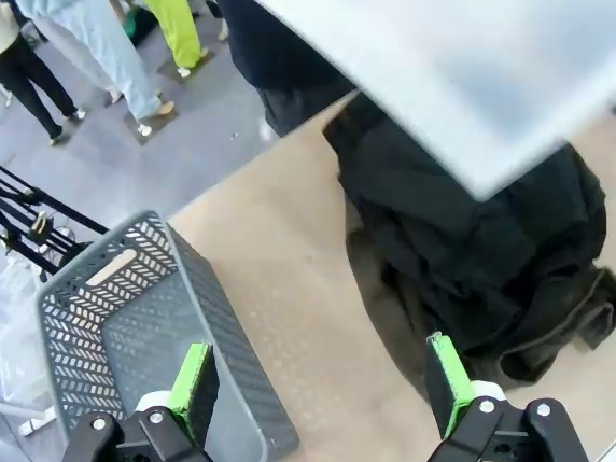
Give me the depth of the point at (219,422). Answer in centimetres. 41.0 cm
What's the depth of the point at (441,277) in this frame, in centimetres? 32.6 cm
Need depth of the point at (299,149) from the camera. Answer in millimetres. 555 mm
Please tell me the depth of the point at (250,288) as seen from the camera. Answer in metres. 0.482 m
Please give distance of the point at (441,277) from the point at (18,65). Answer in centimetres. 268.6 cm
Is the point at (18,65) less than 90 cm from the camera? no
